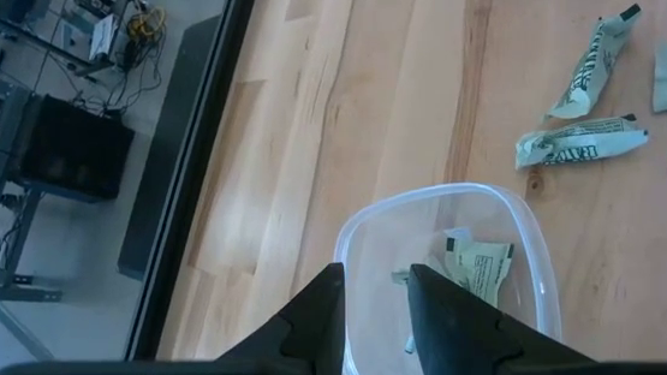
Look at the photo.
For the green packet seen at column 596, row 138, the width is 1.7 cm.
